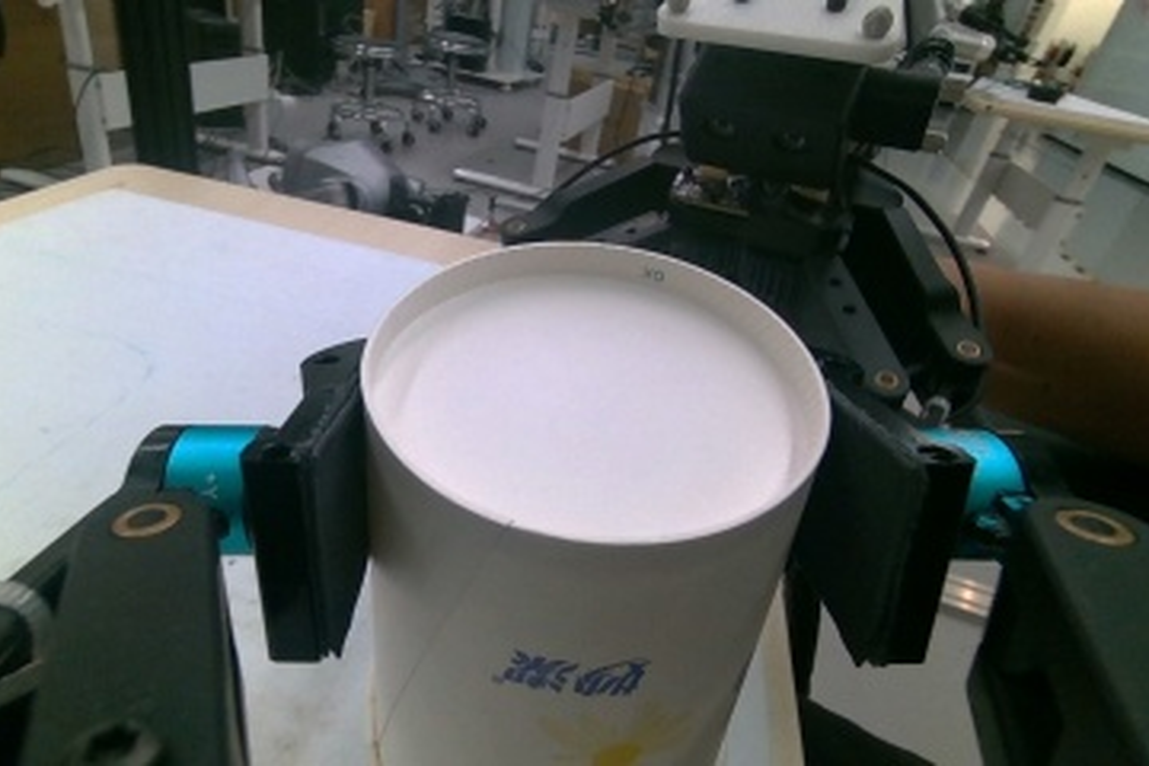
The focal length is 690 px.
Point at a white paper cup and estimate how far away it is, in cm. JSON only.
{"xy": [598, 406], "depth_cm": 8.4}
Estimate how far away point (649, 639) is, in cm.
7.3
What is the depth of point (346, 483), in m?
0.083
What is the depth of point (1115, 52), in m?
3.917
